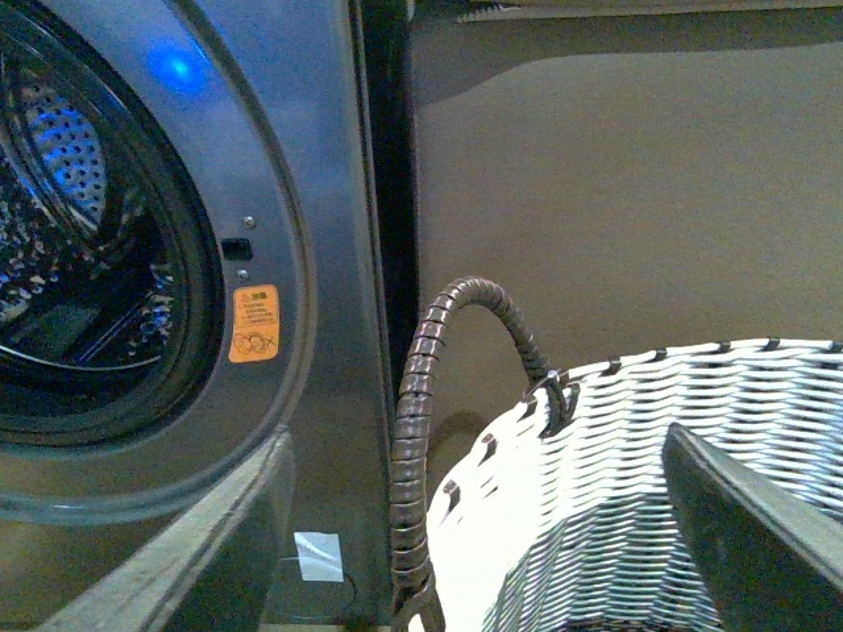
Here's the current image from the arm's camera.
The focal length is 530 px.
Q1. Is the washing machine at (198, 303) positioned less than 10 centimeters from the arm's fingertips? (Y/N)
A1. N

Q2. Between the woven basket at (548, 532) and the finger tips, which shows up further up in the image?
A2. the finger tips

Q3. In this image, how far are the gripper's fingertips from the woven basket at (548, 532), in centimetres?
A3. 26.9 centimeters

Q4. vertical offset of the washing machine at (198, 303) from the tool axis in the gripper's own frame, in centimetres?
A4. down 10.3 centimeters

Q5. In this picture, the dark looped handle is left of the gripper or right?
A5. left

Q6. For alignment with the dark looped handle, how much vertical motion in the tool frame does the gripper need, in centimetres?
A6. down 7.9 centimeters

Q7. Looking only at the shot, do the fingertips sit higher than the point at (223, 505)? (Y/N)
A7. Y

